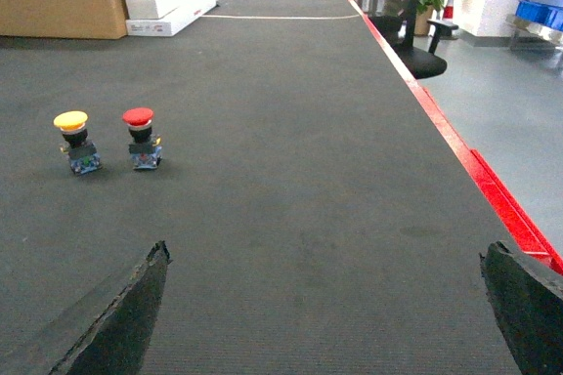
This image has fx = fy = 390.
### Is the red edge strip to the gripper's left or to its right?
Right for the red edge strip.

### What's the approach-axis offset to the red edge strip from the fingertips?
272 millimetres from the fingertips.

